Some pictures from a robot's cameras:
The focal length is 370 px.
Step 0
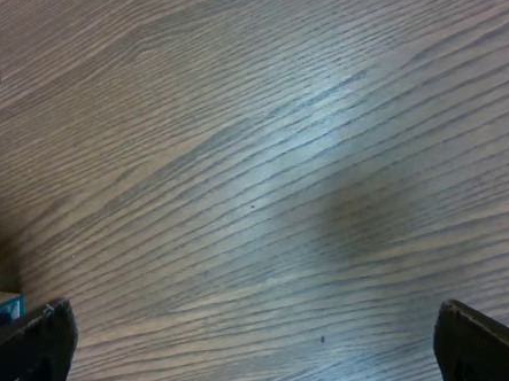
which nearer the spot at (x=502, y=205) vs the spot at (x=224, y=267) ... The spot at (x=502, y=205)
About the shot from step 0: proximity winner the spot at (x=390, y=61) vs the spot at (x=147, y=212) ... The spot at (x=390, y=61)
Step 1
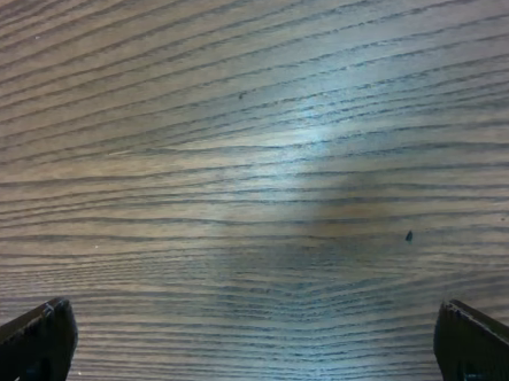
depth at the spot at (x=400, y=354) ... 17.2 centimeters
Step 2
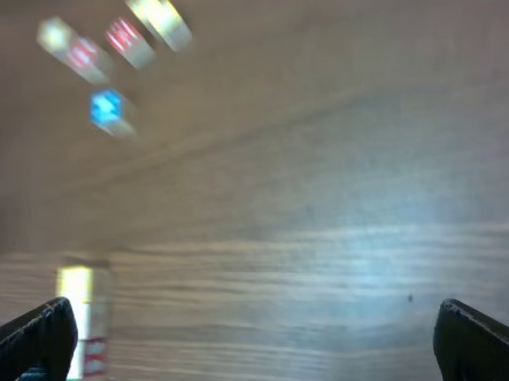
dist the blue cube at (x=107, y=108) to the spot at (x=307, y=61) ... 20.8 centimeters
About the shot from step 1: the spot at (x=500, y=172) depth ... 15.9 centimeters
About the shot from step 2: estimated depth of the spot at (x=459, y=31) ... 31.8 centimeters
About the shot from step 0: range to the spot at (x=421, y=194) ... 25.5 centimeters
